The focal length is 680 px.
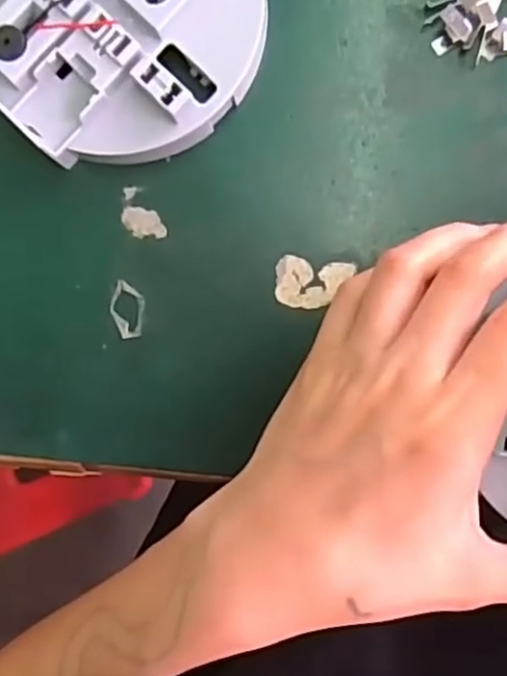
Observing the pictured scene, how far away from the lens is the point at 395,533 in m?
0.20

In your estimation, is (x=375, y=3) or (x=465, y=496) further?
(x=375, y=3)

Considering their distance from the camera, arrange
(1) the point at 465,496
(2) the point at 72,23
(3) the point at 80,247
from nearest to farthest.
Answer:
(1) the point at 465,496 < (2) the point at 72,23 < (3) the point at 80,247

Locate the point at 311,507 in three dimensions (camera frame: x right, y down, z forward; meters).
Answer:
(0.017, 0.050, 0.203)

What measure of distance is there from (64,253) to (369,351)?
11.9 cm

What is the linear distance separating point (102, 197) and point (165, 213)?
0.96 inches

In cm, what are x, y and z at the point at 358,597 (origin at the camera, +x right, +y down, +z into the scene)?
(3.1, 7.7, 20.2)

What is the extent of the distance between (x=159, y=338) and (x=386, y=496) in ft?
0.34

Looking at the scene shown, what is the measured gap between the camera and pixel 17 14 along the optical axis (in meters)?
0.23

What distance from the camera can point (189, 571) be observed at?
8.68 inches

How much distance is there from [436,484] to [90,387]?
5.03 inches

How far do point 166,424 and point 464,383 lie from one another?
0.11 m

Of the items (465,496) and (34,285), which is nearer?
(465,496)

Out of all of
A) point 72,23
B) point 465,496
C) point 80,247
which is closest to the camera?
point 465,496

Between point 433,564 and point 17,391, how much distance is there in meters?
0.16

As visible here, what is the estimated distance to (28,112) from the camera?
0.788ft

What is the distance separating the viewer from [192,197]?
25.0cm

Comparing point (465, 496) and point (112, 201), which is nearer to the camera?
point (465, 496)

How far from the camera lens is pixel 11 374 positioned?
0.833ft

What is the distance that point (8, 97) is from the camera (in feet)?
0.79

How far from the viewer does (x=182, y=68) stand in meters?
0.24

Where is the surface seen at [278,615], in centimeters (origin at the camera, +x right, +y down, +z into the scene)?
(0.8, 8.3, 20.5)

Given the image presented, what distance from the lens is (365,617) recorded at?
0.671 feet
